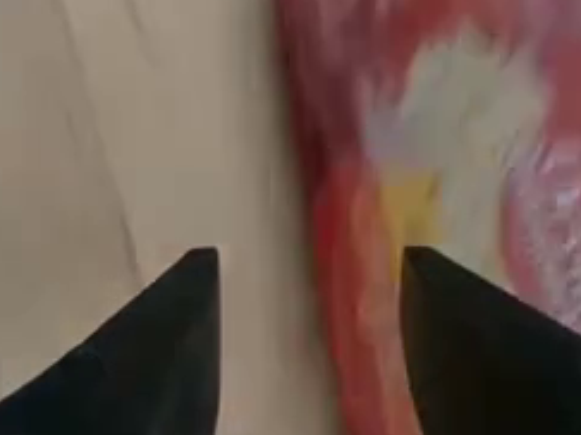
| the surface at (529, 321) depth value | 0.084 m. |
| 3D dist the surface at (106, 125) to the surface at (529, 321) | 0.100 m. |
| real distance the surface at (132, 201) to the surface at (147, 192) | 0.004 m. |
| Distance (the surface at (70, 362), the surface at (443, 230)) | 0.133 m. |
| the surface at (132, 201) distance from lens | 0.160 m. |
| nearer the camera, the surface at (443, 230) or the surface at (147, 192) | The surface at (147, 192). |
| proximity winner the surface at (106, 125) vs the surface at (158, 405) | The surface at (158, 405). |
